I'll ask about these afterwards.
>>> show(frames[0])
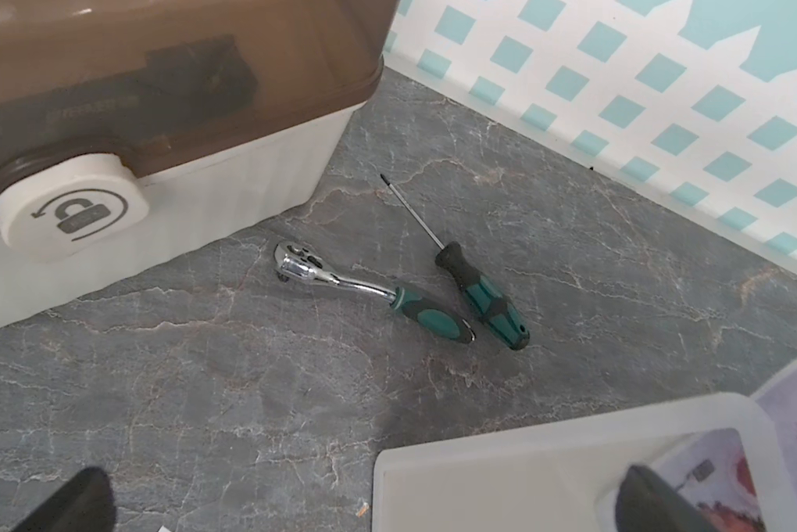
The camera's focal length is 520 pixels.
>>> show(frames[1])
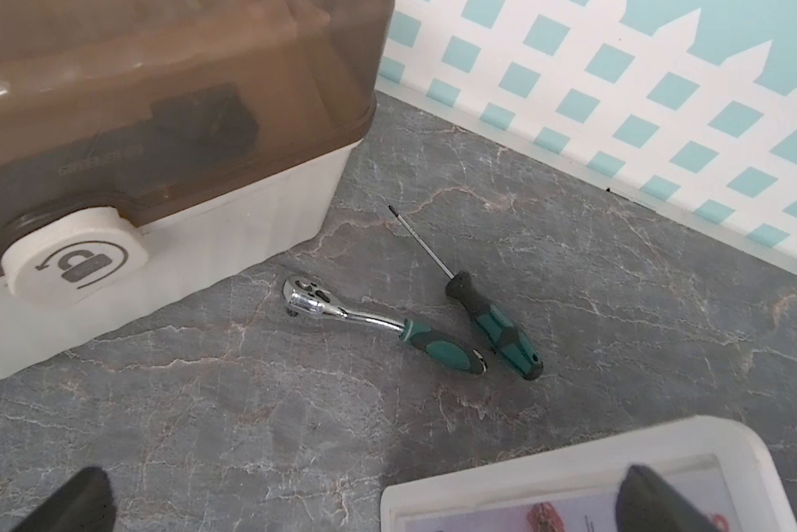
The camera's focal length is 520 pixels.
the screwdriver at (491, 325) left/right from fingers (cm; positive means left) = -9.6
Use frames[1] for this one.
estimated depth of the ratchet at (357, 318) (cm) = 37.2
